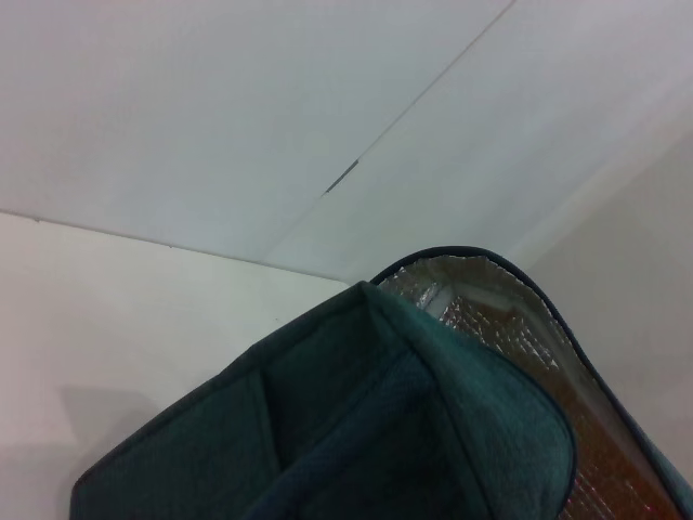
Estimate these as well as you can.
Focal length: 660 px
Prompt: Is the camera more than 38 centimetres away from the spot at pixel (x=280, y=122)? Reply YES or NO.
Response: YES

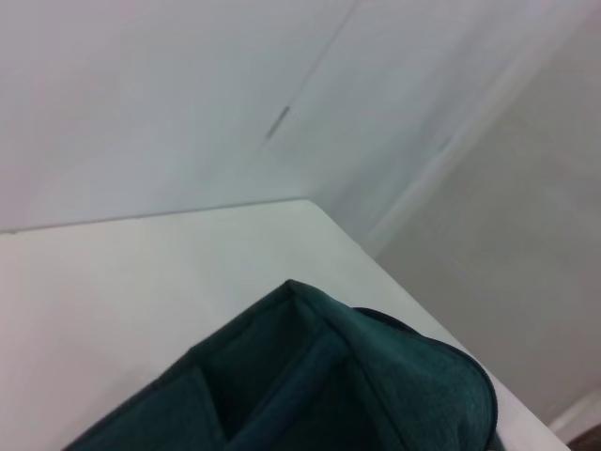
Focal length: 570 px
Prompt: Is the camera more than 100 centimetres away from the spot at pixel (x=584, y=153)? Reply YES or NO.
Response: YES

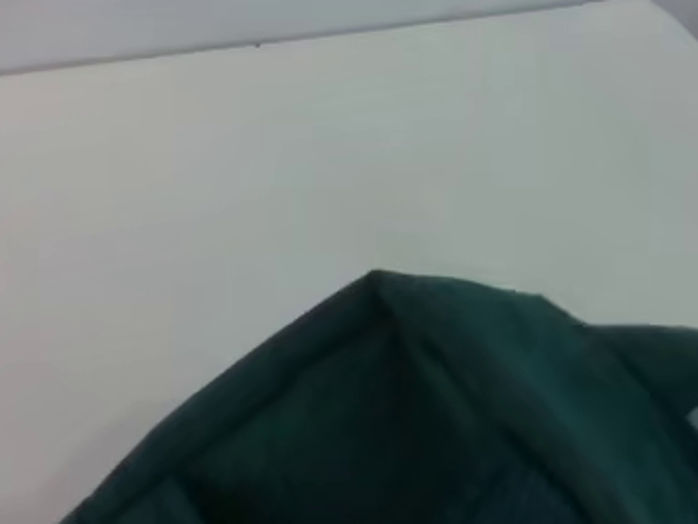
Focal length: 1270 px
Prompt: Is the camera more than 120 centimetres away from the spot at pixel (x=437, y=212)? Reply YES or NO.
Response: NO

